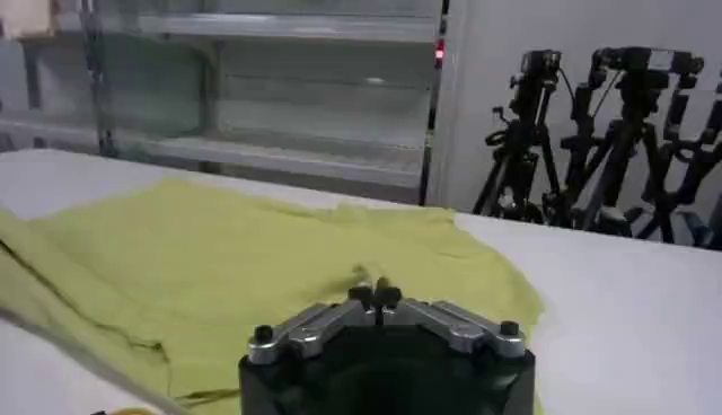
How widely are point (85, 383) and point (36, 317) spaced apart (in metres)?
0.086

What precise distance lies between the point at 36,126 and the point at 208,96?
0.585 metres

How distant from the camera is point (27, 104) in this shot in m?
1.686

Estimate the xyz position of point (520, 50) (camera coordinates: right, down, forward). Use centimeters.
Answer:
(54.7, -57.9, 130.8)

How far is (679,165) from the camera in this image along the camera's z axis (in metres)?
1.112

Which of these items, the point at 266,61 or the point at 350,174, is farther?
the point at 266,61

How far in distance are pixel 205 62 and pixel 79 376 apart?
145.6cm

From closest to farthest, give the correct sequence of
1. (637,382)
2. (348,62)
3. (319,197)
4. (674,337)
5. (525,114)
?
(637,382) → (674,337) → (319,197) → (525,114) → (348,62)

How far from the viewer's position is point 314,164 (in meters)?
1.053

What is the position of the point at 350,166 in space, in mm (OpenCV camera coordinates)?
(-42, -133, 1029)

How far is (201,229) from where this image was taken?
16.47 inches

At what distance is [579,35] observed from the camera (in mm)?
1263

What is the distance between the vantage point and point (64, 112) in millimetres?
1652

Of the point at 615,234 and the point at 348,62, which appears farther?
the point at 348,62

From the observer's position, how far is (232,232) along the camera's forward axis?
418 mm

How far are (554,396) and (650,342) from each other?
0.115 metres

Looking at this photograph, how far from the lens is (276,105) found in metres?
1.425

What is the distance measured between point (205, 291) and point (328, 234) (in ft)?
0.517

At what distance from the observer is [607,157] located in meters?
1.031

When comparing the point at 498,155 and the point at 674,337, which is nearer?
the point at 674,337

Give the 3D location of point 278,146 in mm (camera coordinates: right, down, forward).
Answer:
(-295, -231, 1261)

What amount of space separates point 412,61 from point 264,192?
889mm

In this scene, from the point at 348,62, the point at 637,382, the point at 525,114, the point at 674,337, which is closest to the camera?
the point at 637,382
